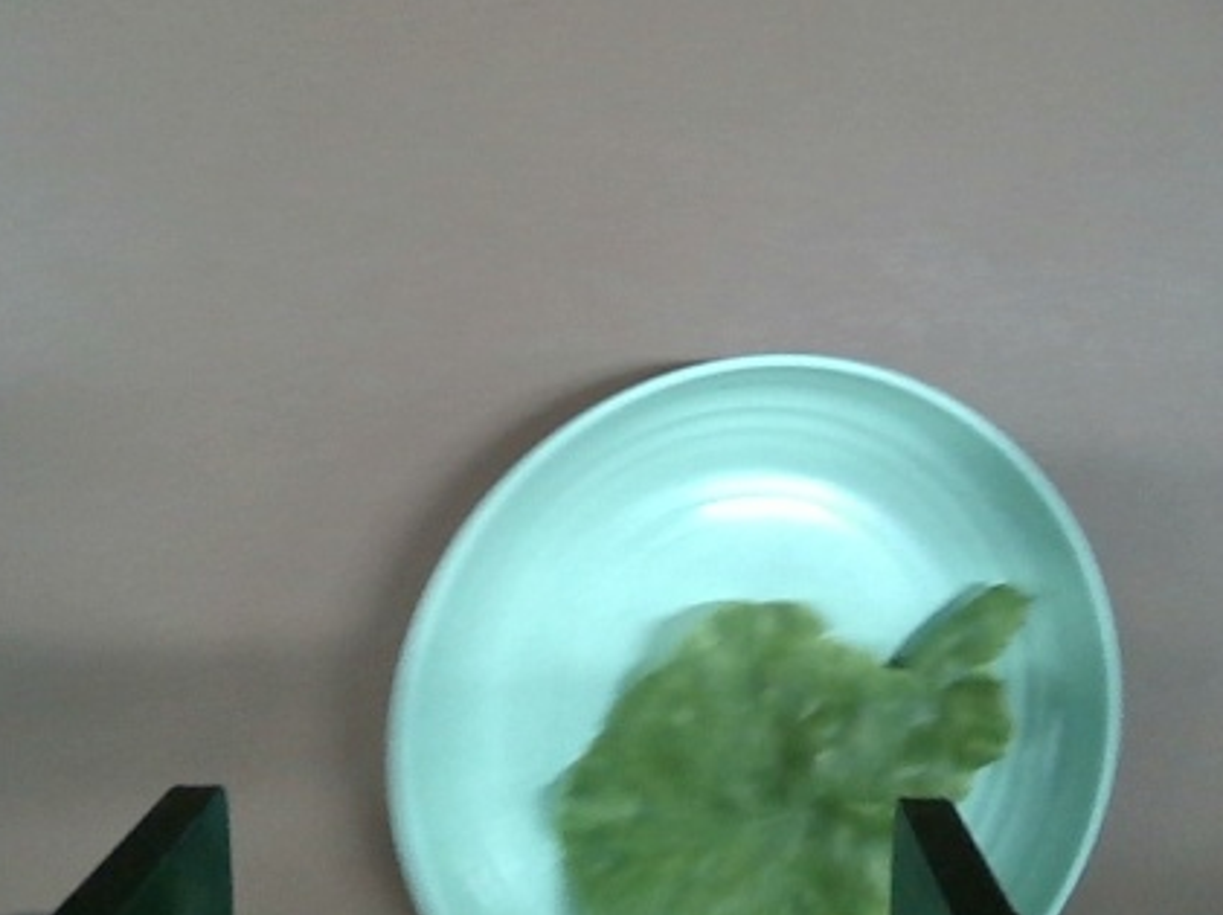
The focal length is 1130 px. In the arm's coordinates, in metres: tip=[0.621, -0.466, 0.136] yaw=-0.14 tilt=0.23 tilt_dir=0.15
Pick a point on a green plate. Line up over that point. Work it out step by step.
Green plate: at (829, 483)
Spot straight below the gripper: (486, 659)
Gap right in the image ≈ 0.095 m
Gap up in the image ≈ 0.041 m
Image right, in the arm's axes = (cos(yaw), sin(yaw)) = (cos(-0.14), sin(-0.14)) = (0.990, -0.140)
Image up, in the arm's axes = (-sin(yaw), cos(yaw)) = (0.140, 0.990)
Move = gap right × image right + gap up × image up = 0.095 × (0.990, -0.140) + 0.041 × (0.140, 0.990) = (0.100, 0.027) m
New position = tip + move = (0.621, -0.466) + (0.100, 0.027) = (0.721, -0.439) m
Length of the move = √(0.100² + 0.027²) = 0.104 m
Lined up before moving (within 0.02 m)? 0.104 ≥ 0.02, so no
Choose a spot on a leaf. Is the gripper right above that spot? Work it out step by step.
Leaf: at (724, 820)
Spot straight below the gripper: (486, 659)
Gap right in the image ≈ 0.062 m
Gap up in the image ≈ -0.048 m
Image right, in the arm's axes = (cos(yaw), sin(yaw)) = (cos(-0.14), sin(-0.14)) = (0.990, -0.140)
Image up, in the arm's axes = (-sin(yaw), cos(yaw)) = (0.140, 0.990)
Move = gap right × image right + gap up × image up = 0.062 × (0.990, -0.140) + (-0.048) × (0.140, 0.990) = (0.055, -0.056) m
New position = tip + move = (0.621, -0.466) + (0.055, -0.056) = (0.676, -0.522) m
Length of the move = √(0.055² + (-0.056)²) = 0.078 m
Lined up (within 0.02 m)? 0.078 ≥ 0.02, so no
